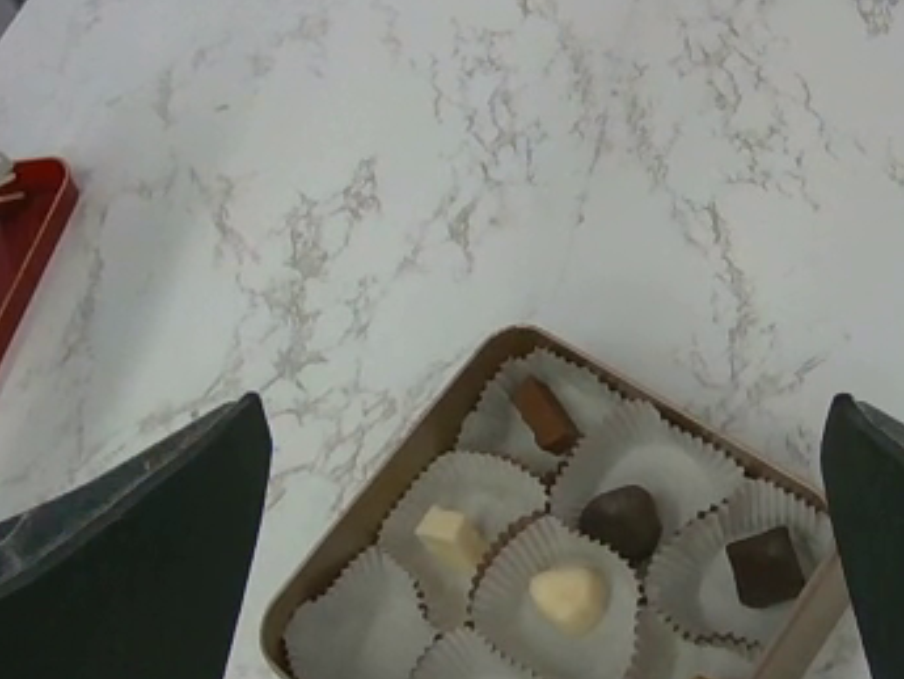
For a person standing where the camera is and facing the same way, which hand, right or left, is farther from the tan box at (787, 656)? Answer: Left.
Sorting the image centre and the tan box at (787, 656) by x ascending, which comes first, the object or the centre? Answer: The centre.
